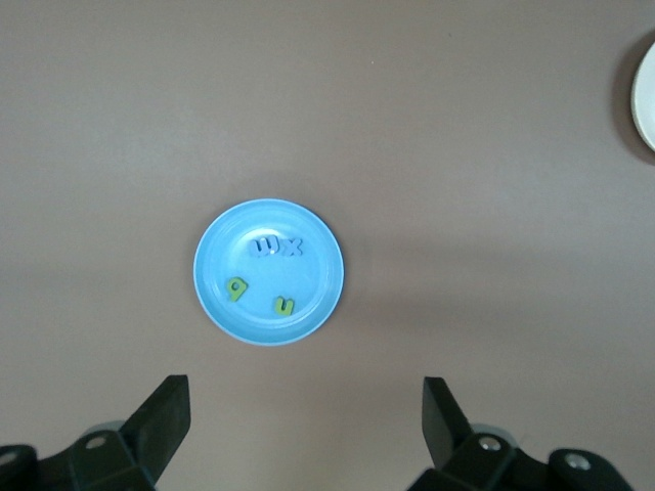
Prompt: Please work out how wide the blue plate is.
A: 41 cm B: 20 cm
Response: B

Prompt: How far away from the viewer does the blue plate sit?
A: 13 cm B: 27 cm C: 55 cm D: 7 cm
Response: C

